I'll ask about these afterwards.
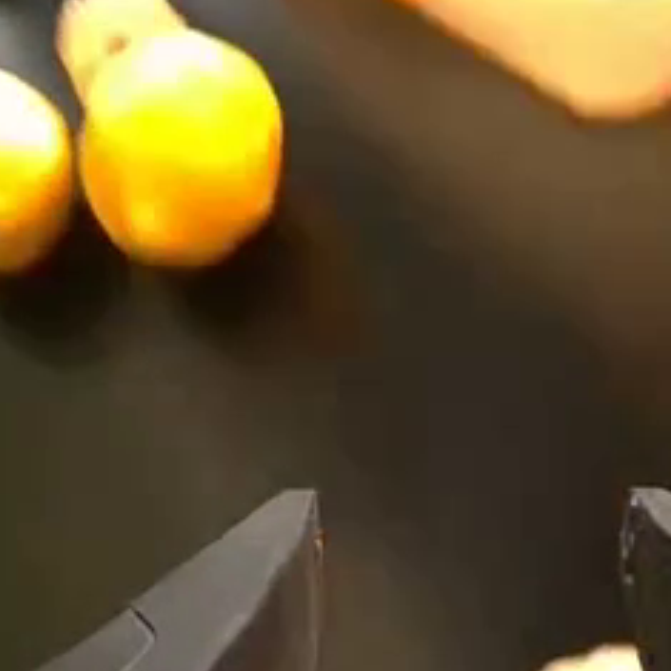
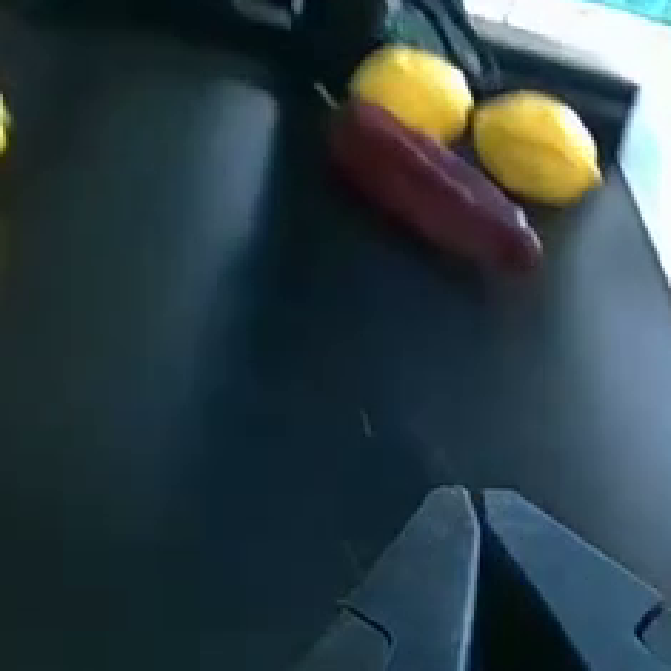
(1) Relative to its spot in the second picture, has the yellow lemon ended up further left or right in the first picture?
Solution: left
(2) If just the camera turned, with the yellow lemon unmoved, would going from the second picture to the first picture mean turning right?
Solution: yes
